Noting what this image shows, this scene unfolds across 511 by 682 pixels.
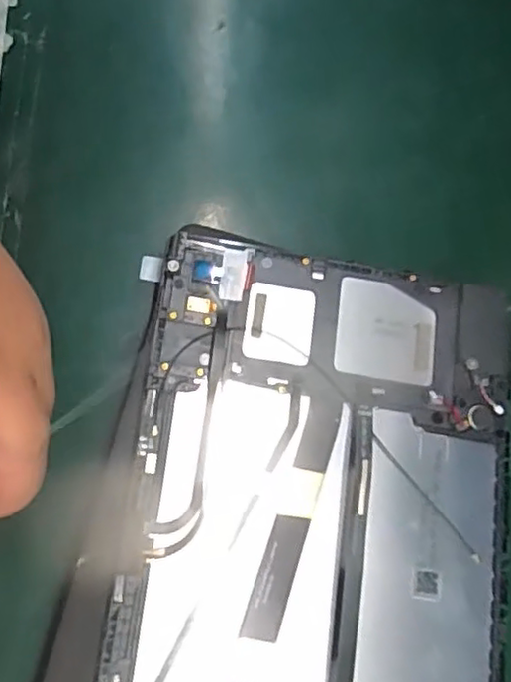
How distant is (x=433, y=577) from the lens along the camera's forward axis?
0.28 meters

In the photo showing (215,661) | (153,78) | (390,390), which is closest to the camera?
(215,661)

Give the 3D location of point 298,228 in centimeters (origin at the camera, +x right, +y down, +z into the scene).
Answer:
(2.0, -5.5, 31.5)

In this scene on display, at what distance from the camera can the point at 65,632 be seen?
0.838ft

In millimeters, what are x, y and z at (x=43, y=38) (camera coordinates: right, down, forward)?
(-108, -155, 308)

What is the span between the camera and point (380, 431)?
0.28m

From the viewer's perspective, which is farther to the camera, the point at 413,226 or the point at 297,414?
the point at 413,226

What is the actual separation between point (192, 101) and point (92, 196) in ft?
0.23

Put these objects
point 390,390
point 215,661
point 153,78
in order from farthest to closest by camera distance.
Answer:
1. point 153,78
2. point 390,390
3. point 215,661

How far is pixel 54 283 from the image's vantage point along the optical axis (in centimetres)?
29.1

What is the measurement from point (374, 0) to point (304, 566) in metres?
0.28

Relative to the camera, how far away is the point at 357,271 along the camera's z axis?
29.0 cm

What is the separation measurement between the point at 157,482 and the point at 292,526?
0.06m

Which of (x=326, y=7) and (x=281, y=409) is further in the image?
(x=326, y=7)

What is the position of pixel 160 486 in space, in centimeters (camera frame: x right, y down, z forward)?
(-3.8, 5.7, 26.3)

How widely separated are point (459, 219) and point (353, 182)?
53 millimetres

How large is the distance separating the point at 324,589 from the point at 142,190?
18.9 centimetres

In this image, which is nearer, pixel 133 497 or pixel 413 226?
pixel 133 497

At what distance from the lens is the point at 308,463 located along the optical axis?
0.27m

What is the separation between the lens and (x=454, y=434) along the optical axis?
286 millimetres

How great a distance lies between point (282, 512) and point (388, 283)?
10.7cm

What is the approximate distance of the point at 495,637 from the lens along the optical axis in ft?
0.91

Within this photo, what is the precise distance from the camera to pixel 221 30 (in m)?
0.33
